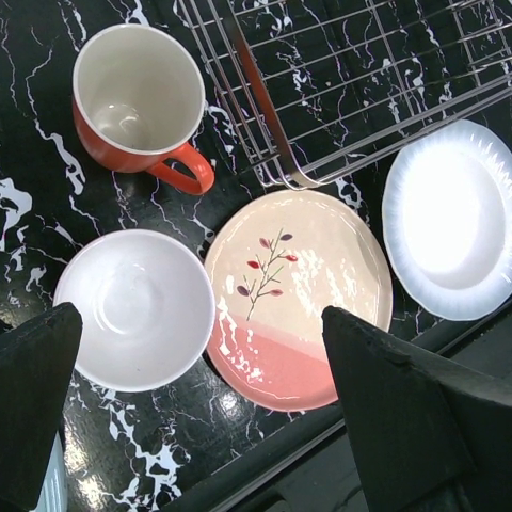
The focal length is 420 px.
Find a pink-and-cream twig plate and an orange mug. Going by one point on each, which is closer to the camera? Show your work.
Pink-and-cream twig plate: at (299, 298), depth ≈ 40.0 cm
Orange mug: at (139, 96), depth ≈ 32.6 cm
Depths: 32.6 < 40.0
Closer to the camera: orange mug
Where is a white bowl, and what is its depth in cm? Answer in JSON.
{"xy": [139, 309], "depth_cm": 34.2}
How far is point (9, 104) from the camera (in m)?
0.325
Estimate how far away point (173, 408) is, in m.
0.365
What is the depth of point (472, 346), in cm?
48.3
